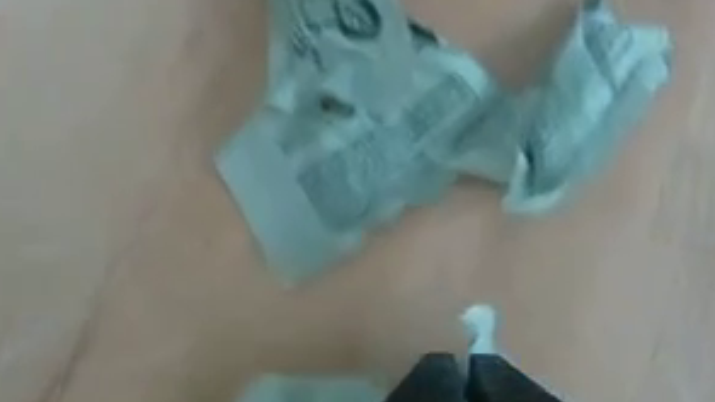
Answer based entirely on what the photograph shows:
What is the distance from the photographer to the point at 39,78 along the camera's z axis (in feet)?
0.47

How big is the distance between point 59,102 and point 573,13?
3.96 inches

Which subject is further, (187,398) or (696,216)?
(696,216)

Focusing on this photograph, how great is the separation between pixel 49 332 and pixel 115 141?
0.114 ft

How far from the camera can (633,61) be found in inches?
5.97

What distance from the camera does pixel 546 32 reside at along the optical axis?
0.16 meters

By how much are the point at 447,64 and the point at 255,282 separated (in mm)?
53

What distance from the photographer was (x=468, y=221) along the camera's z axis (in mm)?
148

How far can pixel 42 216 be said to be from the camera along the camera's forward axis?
0.449 feet

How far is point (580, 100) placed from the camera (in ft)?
0.48

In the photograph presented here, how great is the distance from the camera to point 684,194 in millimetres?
156

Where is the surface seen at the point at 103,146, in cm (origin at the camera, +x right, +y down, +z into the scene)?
(-4.4, -0.9, 14.2)

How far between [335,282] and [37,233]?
51mm

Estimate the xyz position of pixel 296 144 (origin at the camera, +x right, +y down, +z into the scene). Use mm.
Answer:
(-10, -10, 140)

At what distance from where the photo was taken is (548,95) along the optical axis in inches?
5.69

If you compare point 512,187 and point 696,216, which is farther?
point 696,216

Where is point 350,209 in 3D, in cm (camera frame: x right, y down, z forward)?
(-0.1, 0.2, 13.9)

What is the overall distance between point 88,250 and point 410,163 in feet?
0.19

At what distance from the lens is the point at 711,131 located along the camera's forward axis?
160 millimetres

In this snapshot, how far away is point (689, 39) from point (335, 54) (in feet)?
0.26
